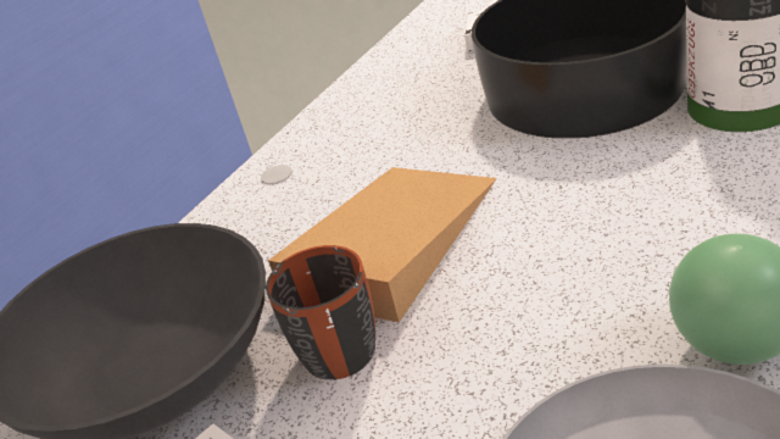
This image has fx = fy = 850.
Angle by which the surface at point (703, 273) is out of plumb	53 deg
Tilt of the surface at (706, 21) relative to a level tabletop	90 deg
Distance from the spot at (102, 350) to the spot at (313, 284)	131 mm
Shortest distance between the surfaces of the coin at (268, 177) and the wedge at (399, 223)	70 mm
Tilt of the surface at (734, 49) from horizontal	90 deg
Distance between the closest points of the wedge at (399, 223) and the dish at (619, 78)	52 mm
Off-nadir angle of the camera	56 deg
